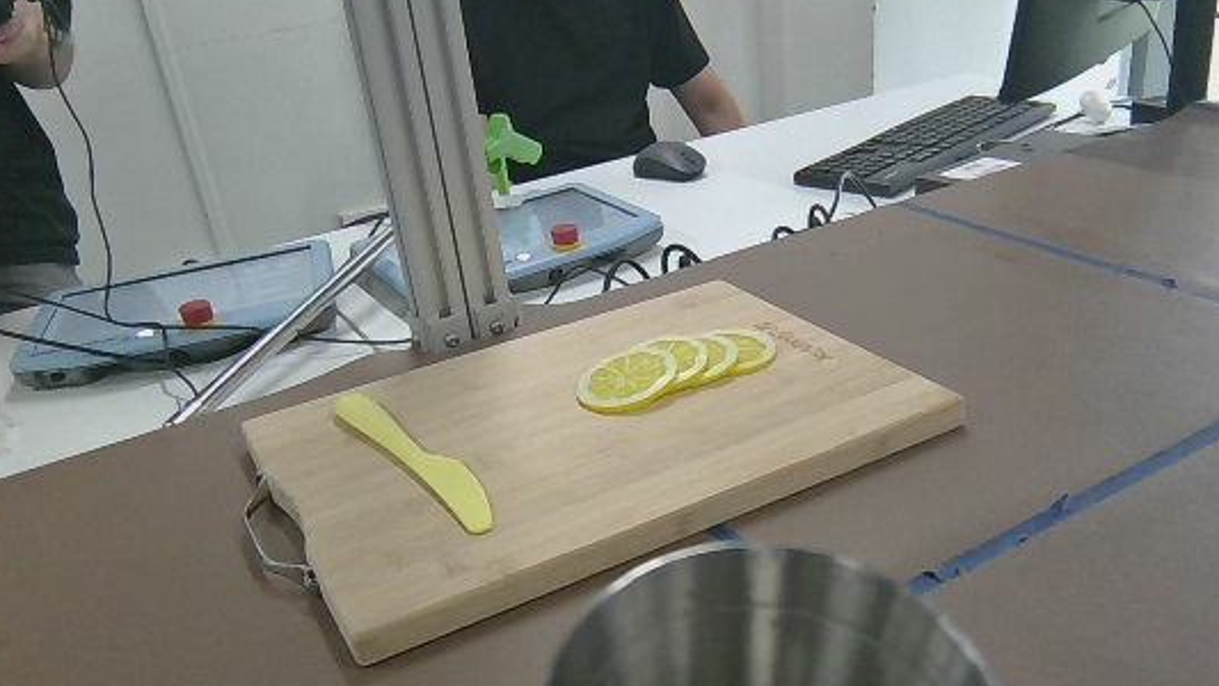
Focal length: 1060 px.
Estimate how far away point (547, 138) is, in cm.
183.6
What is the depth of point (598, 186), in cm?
141.5
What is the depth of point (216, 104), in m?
2.32
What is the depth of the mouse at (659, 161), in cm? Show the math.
Real size: about 9.5 cm
Endpoints: (634, 161), (705, 161)
Apparent size = 705 - 634 = 71 px
Depth = focal length * real size / apparent size = 1060 * 9.5 / 71 = 141.8 cm
